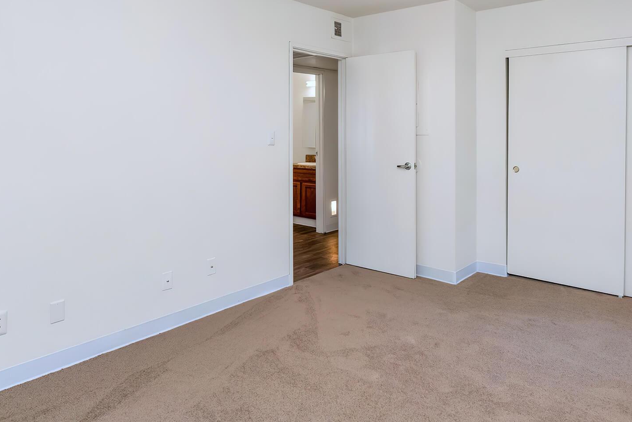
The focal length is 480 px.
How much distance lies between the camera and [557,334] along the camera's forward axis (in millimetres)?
3080

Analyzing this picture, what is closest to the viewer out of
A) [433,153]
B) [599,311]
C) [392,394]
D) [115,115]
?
[392,394]

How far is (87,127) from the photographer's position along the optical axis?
278 centimetres

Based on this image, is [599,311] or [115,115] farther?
[599,311]

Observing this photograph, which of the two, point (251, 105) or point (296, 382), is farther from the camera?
point (251, 105)

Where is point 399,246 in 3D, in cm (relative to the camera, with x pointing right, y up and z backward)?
(75, -30, -429)

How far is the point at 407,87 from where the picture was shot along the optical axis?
4.02 meters

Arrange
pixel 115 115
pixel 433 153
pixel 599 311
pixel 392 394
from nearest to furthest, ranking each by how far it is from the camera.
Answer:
1. pixel 392 394
2. pixel 115 115
3. pixel 599 311
4. pixel 433 153

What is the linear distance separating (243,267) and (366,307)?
969mm

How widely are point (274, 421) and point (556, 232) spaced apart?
2864 mm

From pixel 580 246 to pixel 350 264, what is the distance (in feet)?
6.62

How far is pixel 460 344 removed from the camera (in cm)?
298

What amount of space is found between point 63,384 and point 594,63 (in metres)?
4.12

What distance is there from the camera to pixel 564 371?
2.62m

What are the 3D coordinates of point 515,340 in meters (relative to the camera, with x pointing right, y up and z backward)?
(1.24, -0.79, -3.00)

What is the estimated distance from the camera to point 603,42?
11.4 feet

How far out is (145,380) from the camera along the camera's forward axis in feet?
8.75

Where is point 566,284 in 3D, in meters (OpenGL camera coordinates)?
(2.09, -0.60, -3.96)

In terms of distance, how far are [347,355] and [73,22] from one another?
242 cm

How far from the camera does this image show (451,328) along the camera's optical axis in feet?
10.5

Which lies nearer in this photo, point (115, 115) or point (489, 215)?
point (115, 115)

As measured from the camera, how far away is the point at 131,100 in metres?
2.94

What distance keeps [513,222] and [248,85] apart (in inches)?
100.0
